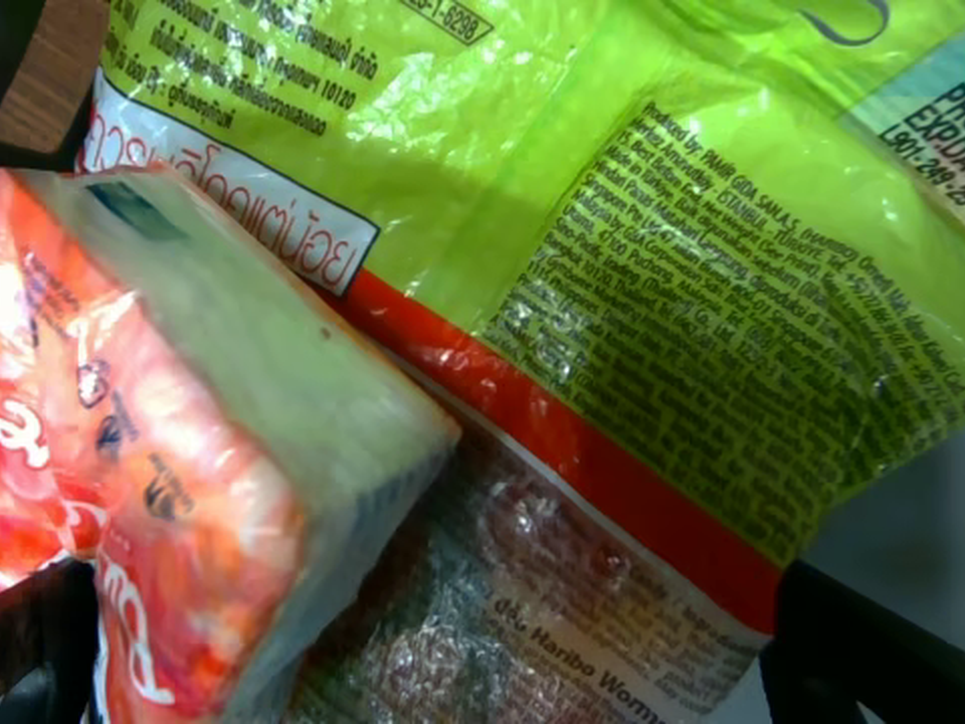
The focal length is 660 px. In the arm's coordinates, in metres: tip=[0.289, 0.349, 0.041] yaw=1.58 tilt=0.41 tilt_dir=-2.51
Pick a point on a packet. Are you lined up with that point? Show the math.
Packet: at (684, 218)
Where the gripper would land: (428, 594)
Offset right in the picture ≈ 0.032 m
Offset up in the picture ≈ 0.053 m
Picture right, in the arm's axes = (cos(yaw), sin(yaw)) = (cos(1.58), sin(1.58)) = (-0.009, 1.000)
Picture up, in the arm's axes = (-sin(yaw), cos(yaw)) = (-1.000, -0.009)
Move = offset right * picture right + offset up * picture up = 0.032 * (-0.009, 1.000) + 0.053 * (-1.000, -0.009) = (-0.053, 0.032) m
New position = tip + move = (0.289, 0.349) + (-0.053, 0.032) = (0.236, 0.381) m
Distance to move = sqrt((-0.053)^2 + 0.032^2) = 0.062 m
Lined up (within 0.02 m)? 0.062 >= 0.02, so no
